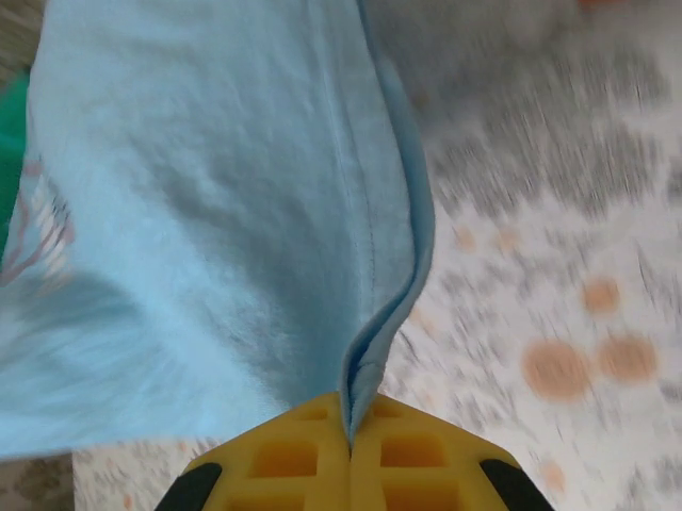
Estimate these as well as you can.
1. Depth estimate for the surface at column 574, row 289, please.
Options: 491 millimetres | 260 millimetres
260 millimetres
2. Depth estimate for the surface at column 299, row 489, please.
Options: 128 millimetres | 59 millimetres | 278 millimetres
59 millimetres
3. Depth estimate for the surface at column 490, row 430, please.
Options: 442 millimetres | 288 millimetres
288 millimetres
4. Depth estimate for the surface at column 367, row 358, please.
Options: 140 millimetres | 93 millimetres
93 millimetres
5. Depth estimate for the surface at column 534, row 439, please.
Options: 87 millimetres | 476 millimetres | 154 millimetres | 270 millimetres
270 millimetres
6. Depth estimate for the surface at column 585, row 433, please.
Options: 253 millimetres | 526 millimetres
253 millimetres
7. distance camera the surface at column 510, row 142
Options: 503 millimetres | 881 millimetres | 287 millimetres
287 millimetres
